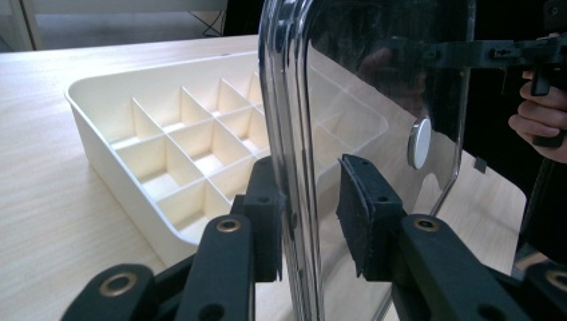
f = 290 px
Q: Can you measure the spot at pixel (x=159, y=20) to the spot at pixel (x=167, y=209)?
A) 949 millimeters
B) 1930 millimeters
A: B
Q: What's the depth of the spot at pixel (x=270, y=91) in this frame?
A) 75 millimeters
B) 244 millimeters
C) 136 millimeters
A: A
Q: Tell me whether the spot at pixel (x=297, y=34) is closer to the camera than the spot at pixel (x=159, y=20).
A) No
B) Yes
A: B
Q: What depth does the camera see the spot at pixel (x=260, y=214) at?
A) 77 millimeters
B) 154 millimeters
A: A
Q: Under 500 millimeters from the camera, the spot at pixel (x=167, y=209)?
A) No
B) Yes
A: B
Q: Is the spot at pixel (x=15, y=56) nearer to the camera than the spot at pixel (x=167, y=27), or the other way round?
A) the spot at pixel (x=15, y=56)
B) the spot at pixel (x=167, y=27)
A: A
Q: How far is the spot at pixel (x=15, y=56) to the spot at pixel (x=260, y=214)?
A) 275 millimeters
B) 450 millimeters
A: B
